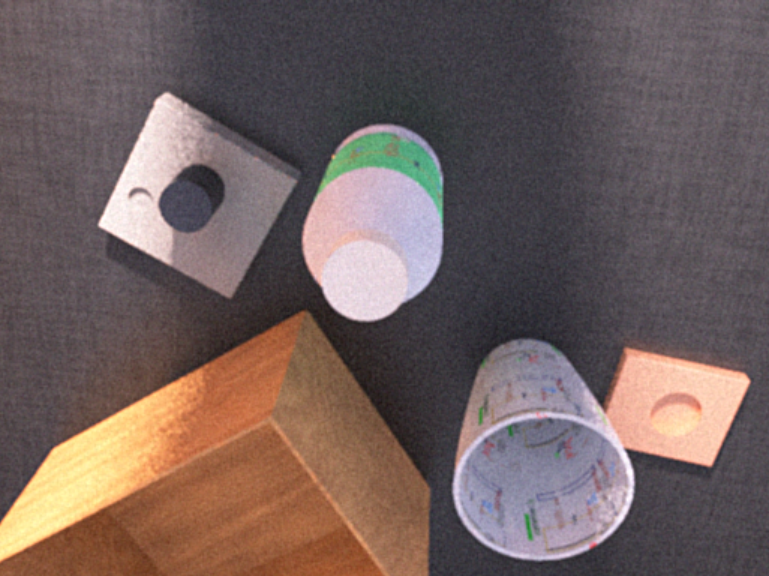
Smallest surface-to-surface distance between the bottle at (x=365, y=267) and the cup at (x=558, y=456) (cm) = 6.3 cm
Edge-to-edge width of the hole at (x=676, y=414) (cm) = 2.6 cm
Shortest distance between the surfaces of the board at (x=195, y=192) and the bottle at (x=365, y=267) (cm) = 1.2 cm
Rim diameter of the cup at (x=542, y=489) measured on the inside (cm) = 7.1 cm
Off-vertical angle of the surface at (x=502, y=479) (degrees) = 8°
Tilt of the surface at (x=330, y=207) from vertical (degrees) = 29°
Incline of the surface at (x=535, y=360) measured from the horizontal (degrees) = 81°
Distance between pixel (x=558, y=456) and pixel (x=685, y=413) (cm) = 7.5 cm
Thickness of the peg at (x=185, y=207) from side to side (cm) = 2.3 cm
